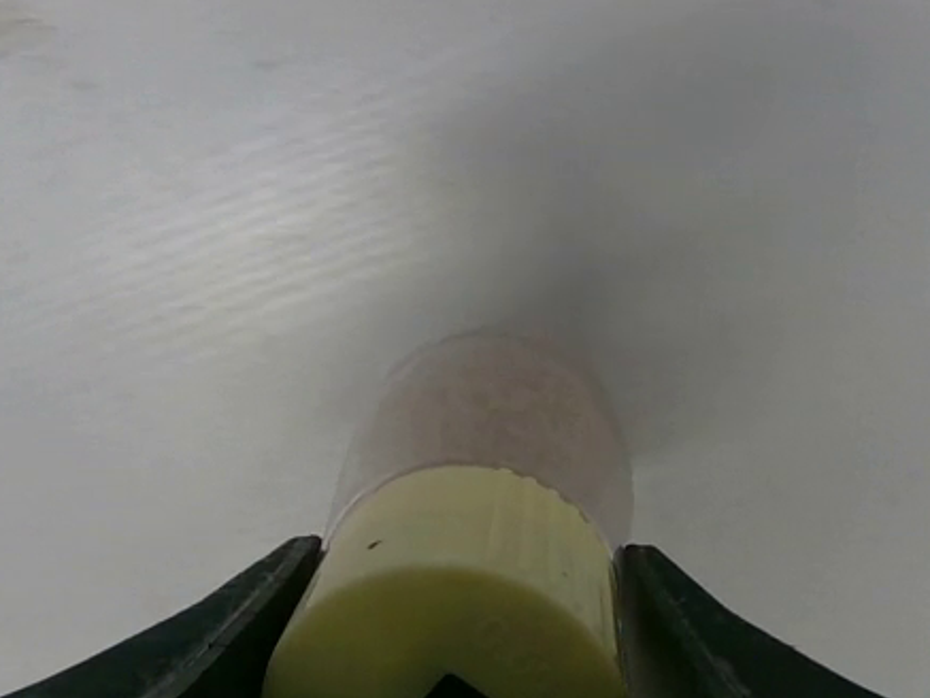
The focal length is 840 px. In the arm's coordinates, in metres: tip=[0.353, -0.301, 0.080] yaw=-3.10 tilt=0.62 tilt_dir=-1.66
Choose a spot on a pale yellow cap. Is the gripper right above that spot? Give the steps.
Pale yellow cap: pixel (452, 633)
Going straight down, the gripper lands at: (475, 559)
Offset right in the image ≈ -0.006 m
Offset up in the image ≈ 0.010 m (measured parallel to the ground, though from here the point appears below the landing spot)
Image right, in the arm's axes = (cos(yaw), sin(yaw)) = (cos(-3.10), sin(-3.10)) = (-0.999, -0.042)
Image up, in the arm's axes = (-sin(yaw), cos(yaw)) = (0.042, -0.999)
Move = offset right × image right + offset up × image up = -0.006 × (-0.999, -0.042) + 0.010 × (0.042, -0.999) = (0.006, -0.010) m
Target = tip + move = (0.353, -0.301) + (0.006, -0.010) = (0.359, -0.311) m
Length of the move = √(0.006² + (-0.010)²) = 0.012 m
Lined up (within 0.02 m)? 0.012 < 0.02, so yes
